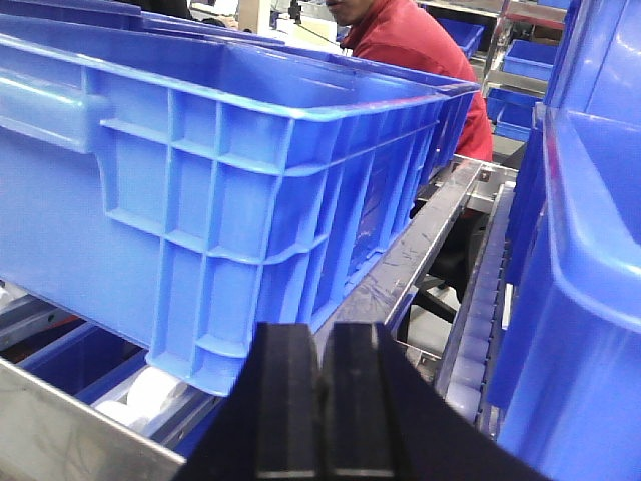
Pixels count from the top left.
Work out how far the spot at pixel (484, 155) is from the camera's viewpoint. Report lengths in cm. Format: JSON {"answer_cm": 108.9}
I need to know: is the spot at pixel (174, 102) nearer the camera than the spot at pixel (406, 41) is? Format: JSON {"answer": true}
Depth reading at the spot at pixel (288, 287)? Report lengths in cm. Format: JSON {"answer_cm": 28.2}
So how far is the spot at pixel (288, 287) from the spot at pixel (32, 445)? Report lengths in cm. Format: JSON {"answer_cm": 14.6}
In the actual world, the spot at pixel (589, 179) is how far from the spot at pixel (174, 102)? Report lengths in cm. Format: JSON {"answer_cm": 17.7}
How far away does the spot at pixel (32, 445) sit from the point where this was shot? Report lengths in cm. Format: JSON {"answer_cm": 25.0}
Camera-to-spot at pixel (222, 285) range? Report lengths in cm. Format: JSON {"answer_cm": 25.8}
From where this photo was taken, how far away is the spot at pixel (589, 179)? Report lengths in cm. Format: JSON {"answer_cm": 20.4}
